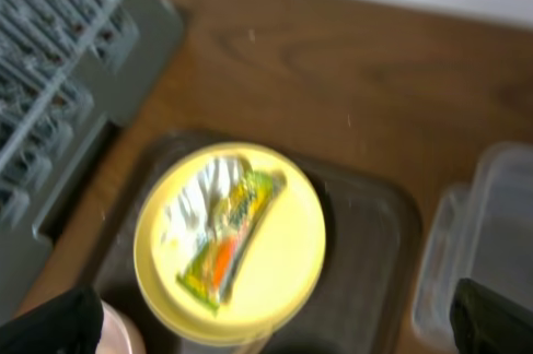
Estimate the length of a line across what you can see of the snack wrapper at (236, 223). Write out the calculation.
True span ≈ 13.5 cm
Edges: (197, 297), (263, 173)
Span in the image = √((263 − 197)² + (297 − 173)²) = 140 px
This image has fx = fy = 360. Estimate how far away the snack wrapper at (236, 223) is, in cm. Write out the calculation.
Distance from the camera = focal length × true span ÷ span in the image = 360 × 13.5 ÷ 140 = 34.7 cm
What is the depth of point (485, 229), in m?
0.30
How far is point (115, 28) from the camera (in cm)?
37.3
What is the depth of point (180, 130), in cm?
40.9
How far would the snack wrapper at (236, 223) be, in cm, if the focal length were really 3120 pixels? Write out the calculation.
Distance from the camera = focal length × true span ÷ span in the image = 3120 × 13.5 ÷ 140 = 300.9 cm
